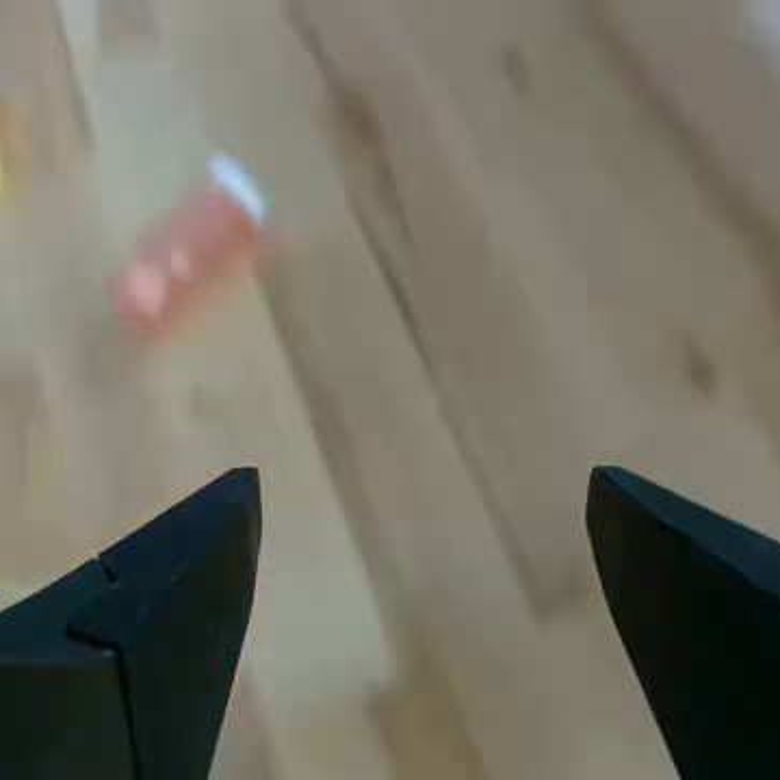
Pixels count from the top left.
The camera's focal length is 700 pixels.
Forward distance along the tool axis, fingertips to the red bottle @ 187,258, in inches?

6.3 in

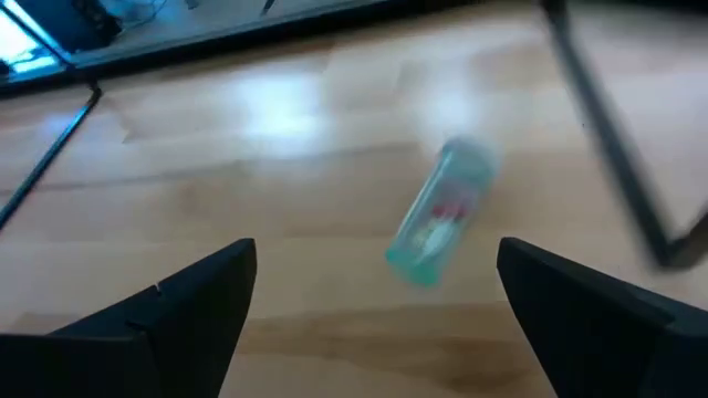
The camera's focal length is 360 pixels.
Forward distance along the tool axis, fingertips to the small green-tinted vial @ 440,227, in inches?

1.7 in

